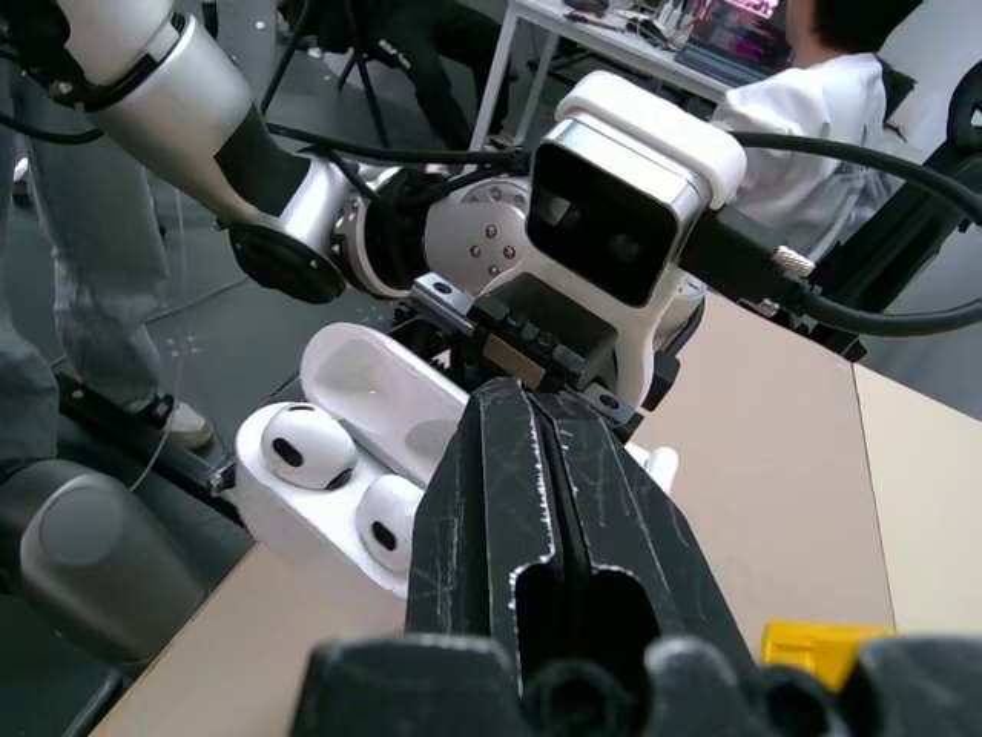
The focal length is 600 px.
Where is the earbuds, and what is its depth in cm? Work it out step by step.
Pixel: (306, 446)
Edges: (269, 419), (344, 479)
Size in pixels = √((344 - 269)² + (479 - 419)²) = 96 px
Actual size ≈ 2.1 cm
Distance = focal length × actual size / size in pixels = 600 × 2.1 / 96 = 13.1 cm
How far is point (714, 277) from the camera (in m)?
0.15
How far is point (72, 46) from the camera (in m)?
0.23
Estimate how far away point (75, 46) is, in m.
0.23
